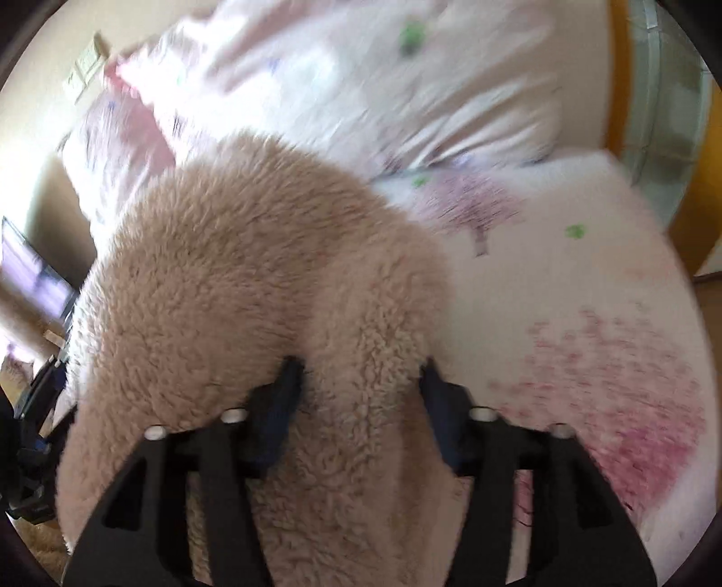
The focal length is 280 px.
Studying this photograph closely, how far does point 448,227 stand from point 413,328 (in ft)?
0.601

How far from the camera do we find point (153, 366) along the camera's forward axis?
0.082m

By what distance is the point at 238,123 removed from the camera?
24.2cm

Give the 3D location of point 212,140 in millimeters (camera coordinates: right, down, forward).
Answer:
(-181, -192, 264)

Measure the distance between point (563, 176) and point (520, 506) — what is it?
0.345m

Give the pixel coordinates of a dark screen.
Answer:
(32,266)

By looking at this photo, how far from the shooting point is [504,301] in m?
0.203

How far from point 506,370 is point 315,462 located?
0.150 meters

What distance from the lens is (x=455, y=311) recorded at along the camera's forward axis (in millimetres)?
213

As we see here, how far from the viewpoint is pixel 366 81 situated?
0.194 metres

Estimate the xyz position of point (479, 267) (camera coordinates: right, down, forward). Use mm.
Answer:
(104, -25, 226)

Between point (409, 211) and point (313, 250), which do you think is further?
point (409, 211)

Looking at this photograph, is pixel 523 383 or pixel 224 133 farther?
pixel 224 133

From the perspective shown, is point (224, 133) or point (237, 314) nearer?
point (237, 314)

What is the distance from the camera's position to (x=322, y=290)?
0.382 feet

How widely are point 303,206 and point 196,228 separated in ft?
0.163

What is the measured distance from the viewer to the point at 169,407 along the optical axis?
0.260ft

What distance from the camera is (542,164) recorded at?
0.868 feet
